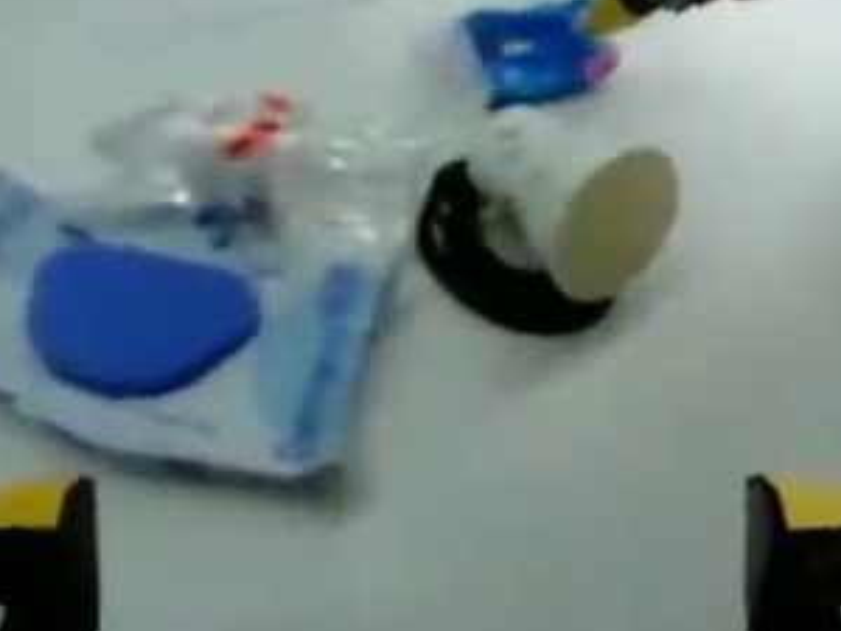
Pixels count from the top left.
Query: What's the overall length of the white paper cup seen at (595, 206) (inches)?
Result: About 3.6 inches.
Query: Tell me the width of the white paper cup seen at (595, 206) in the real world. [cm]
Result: About 5.2 centimetres.
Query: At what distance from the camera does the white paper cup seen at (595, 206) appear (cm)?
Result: About 22.4 centimetres.
